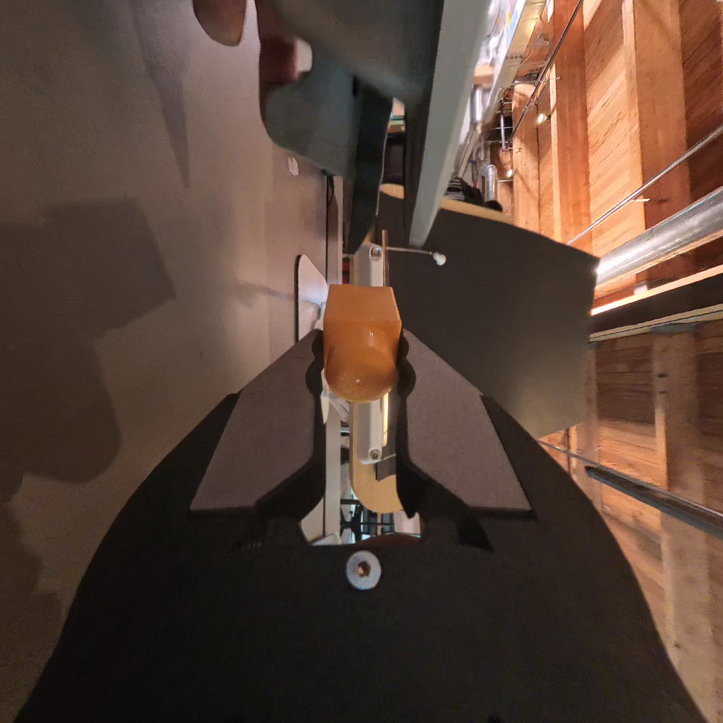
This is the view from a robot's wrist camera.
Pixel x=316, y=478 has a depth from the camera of 3 in.
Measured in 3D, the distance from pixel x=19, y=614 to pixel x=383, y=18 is 8 in.
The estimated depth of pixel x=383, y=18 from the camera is 3 in.
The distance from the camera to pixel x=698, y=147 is 80 in.
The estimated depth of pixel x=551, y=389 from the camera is 18 in.
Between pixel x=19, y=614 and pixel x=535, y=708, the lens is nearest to pixel x=535, y=708.
